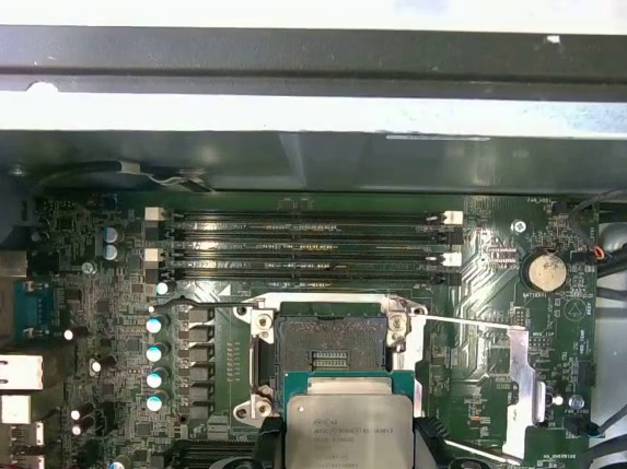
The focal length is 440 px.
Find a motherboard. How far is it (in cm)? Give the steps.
Pixel: (188, 306)
Edge pixels: (65, 353), (593, 347)
Size in pixels = √((593 - 65)² + (353 - 347)²) = 528 px
Real size ≈ 28.5 cm
Distance from the camera = focal length · real size / size in pixels = 440 · 28.5 / 528 = 23.8 cm
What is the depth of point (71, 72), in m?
0.08
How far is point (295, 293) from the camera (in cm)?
23.2
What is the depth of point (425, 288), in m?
0.23
